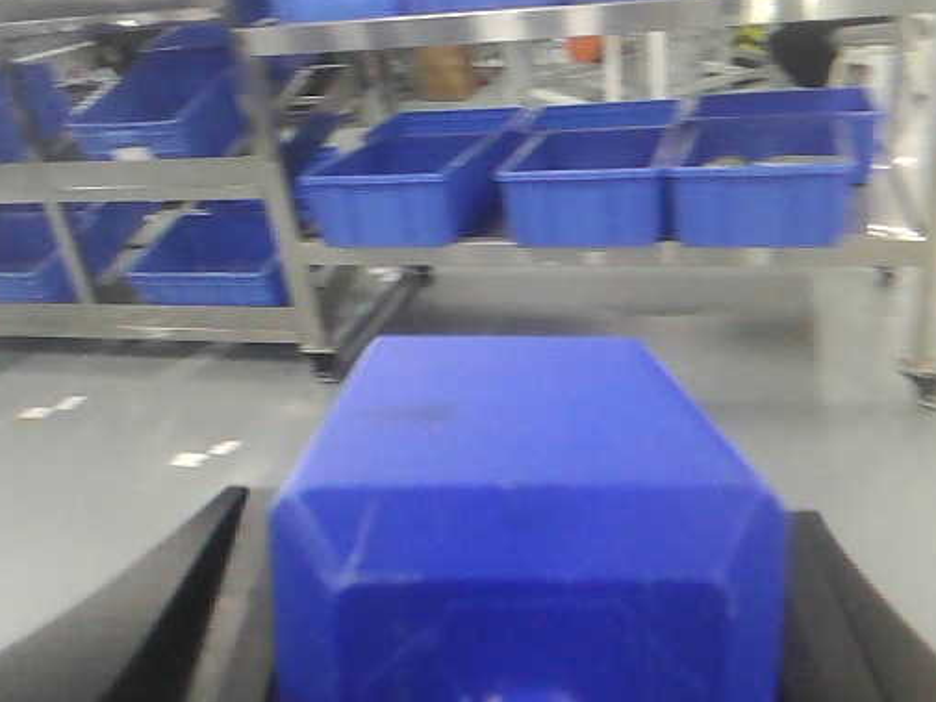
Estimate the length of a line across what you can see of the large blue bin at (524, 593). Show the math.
Physical span ≈ 4.5 cm
Edge pixels: (277, 593), (783, 593)
Span in pixels = 783 − 277 = 506 px
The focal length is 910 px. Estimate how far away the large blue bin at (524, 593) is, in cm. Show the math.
Depth = focal length × physical span / span in pixels = 910 × 4.5 / 506 = 8.1 cm
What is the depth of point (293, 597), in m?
0.080
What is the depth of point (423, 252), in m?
2.079
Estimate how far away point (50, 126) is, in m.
2.403
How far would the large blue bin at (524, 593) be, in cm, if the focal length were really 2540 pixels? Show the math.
Depth = focal length × physical span / span in pixels = 2540 × 4.5 / 506 = 22.6 cm
